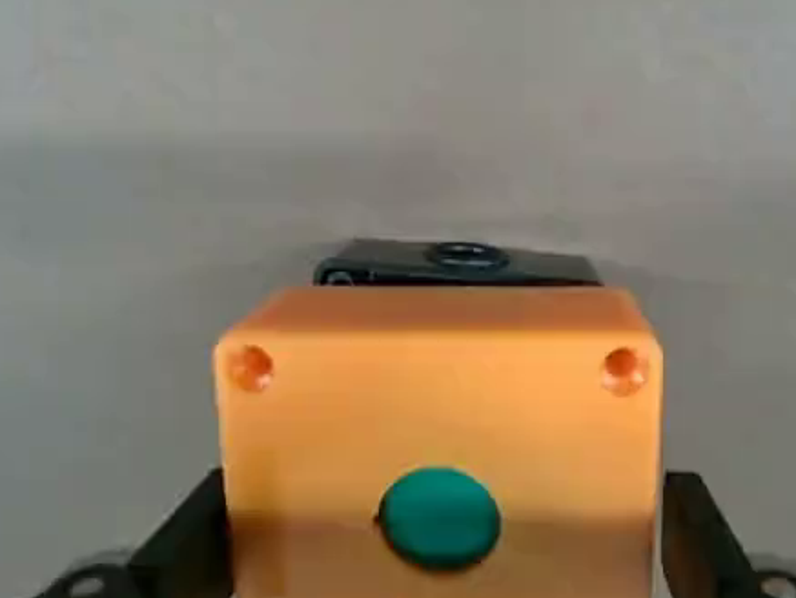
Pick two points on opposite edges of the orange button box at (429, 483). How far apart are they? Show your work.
Physical span ≈ 7.5 cm
Opposite edges: (226, 483), (656, 483)
Apparent span = 656 - 226 = 430 px
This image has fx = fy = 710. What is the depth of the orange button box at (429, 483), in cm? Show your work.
Distance from the camera = focal length * physical span / apparent span = 710 * 7.5 / 430 = 12.4 cm
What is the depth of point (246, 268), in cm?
19.8
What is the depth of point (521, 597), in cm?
12.6
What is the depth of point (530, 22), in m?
0.185
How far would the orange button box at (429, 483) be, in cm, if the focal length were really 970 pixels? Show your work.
Distance from the camera = focal length * physical span / apparent span = 970 * 7.5 / 430 = 16.9 cm
